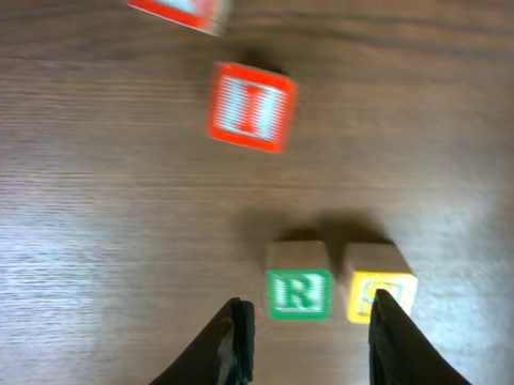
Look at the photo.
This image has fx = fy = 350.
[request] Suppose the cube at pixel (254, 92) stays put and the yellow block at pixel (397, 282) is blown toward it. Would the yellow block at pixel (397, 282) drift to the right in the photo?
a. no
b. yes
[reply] a
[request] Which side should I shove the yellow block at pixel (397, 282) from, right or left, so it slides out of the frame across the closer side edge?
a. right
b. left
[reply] b
